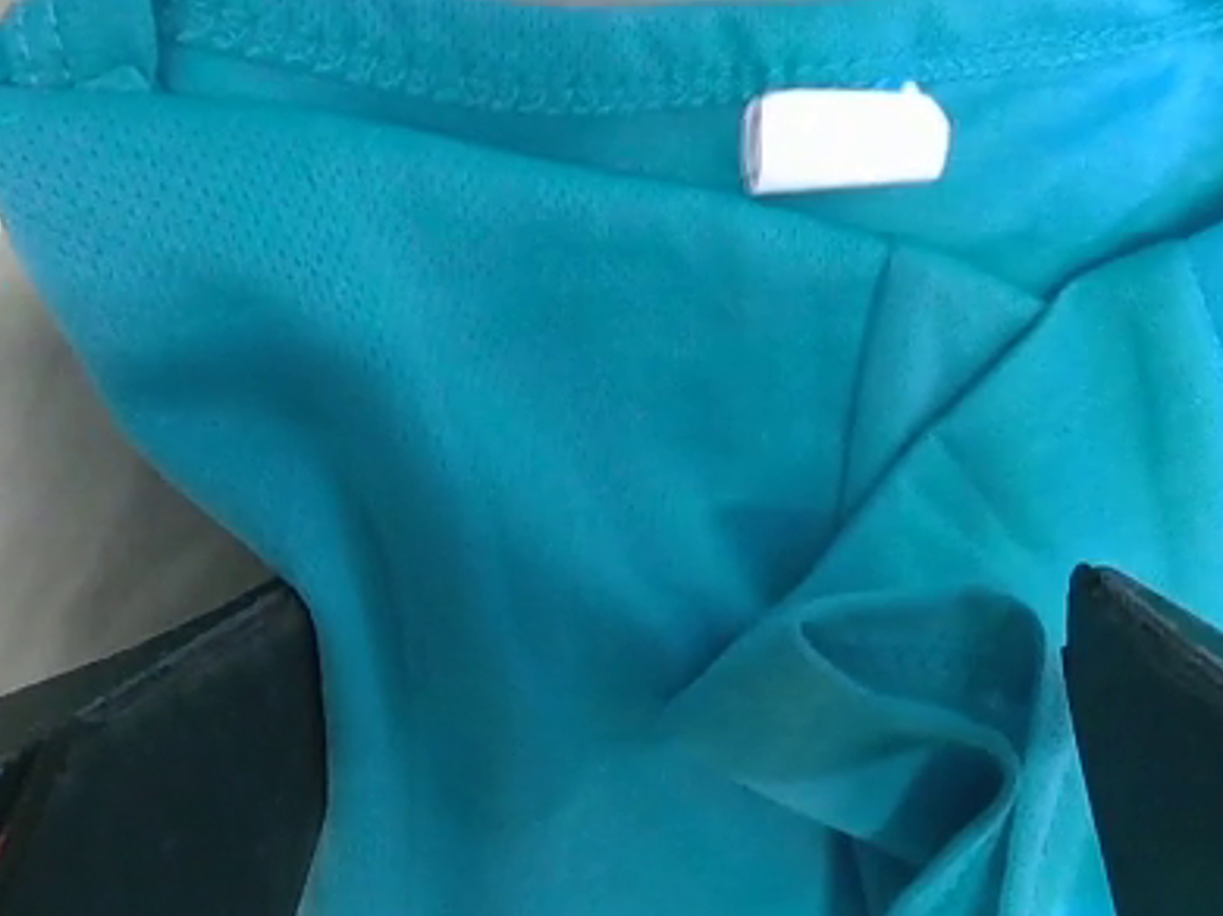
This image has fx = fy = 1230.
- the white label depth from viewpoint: 16 centimetres
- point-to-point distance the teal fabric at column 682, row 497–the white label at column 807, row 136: 5 centimetres
